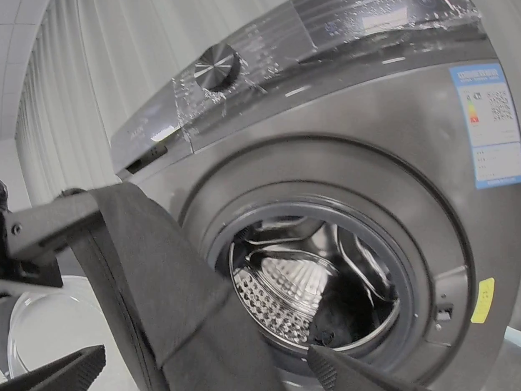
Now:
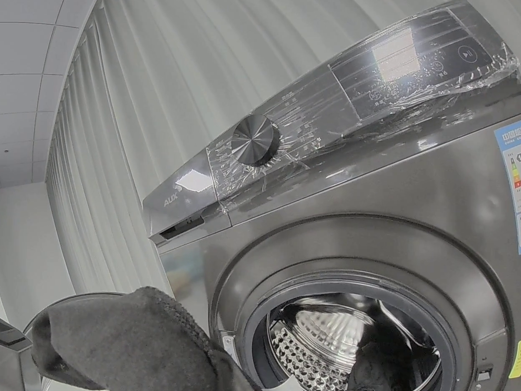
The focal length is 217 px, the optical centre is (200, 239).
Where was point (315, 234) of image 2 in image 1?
[272, 157]
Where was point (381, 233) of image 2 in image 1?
[335, 156]
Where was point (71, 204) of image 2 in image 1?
[41, 160]
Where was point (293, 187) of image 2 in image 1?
[251, 110]
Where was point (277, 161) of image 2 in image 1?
[237, 86]
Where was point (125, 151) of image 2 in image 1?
[97, 101]
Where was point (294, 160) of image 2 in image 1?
[252, 84]
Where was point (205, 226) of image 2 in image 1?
[169, 155]
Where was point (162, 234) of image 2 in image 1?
[127, 169]
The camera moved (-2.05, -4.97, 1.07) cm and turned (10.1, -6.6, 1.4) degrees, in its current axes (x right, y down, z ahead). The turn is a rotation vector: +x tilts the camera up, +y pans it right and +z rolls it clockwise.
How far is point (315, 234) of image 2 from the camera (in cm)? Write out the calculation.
In image 1: (272, 157)
Lens distortion: too large to triangulate
Estimated depth ≈ 22.9 cm
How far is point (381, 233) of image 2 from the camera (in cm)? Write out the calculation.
In image 1: (335, 156)
Lens distortion: too large to triangulate
Estimated depth ≈ 17.7 cm
